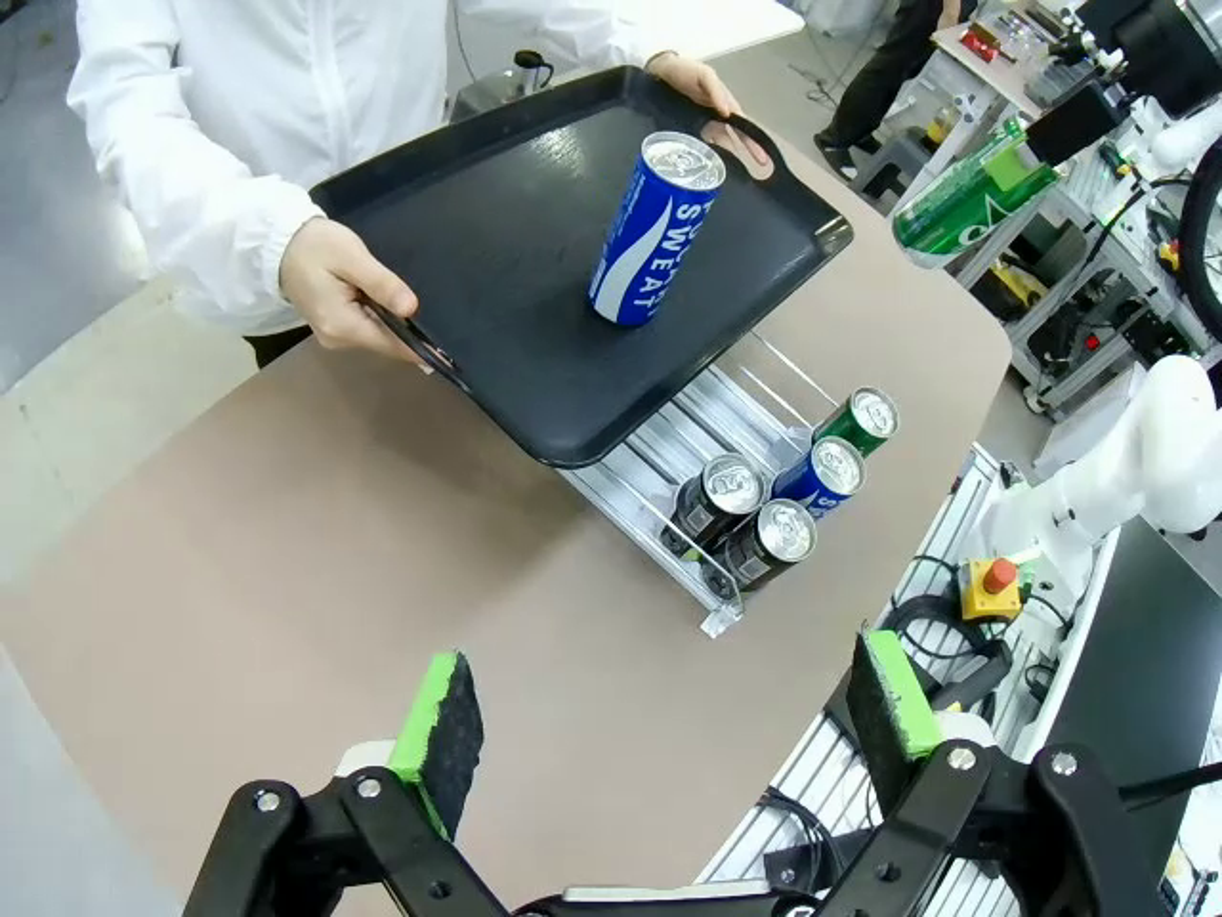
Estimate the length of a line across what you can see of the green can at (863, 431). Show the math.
Physical size ~ 4.8 cm
Endpoints: (838, 407), (878, 445)
Apparent size = sqrt((878 - 838)**2 + (445 - 407)**2) = 55 px
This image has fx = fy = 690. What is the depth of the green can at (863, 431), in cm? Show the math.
Distance from the camera = focal length * physical size / apparent size = 690 * 4.8 / 55 = 60.2 cm
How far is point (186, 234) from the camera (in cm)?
41.8
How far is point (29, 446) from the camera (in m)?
1.252
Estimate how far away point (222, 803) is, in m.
0.434
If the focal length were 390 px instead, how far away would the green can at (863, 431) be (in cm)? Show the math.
Distance from the camera = focal length * physical size / apparent size = 390 * 4.8 / 55 = 34.0 cm
